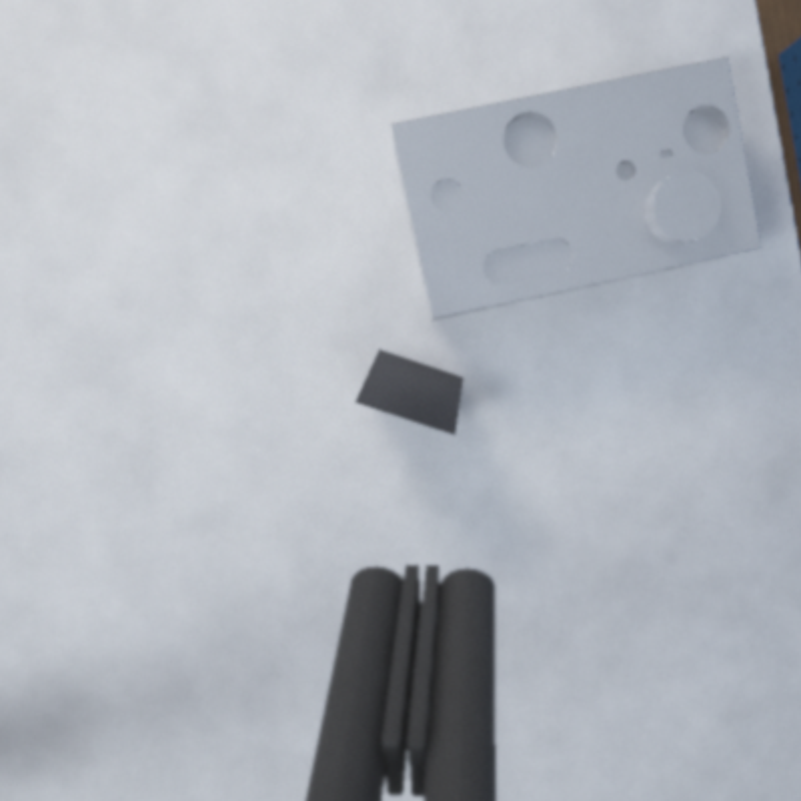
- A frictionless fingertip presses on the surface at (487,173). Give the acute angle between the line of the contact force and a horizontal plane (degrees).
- About 90 deg.
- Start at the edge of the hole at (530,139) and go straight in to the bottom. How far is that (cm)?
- About 1 cm.
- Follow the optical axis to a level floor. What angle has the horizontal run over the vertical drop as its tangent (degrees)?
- About 4 deg.
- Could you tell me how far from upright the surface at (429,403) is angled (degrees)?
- About 20 deg.
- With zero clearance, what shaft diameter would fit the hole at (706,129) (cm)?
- About 3 cm.
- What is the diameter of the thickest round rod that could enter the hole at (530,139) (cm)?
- About 3 cm.
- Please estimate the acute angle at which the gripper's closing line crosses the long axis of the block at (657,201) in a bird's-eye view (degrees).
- About 13 deg.
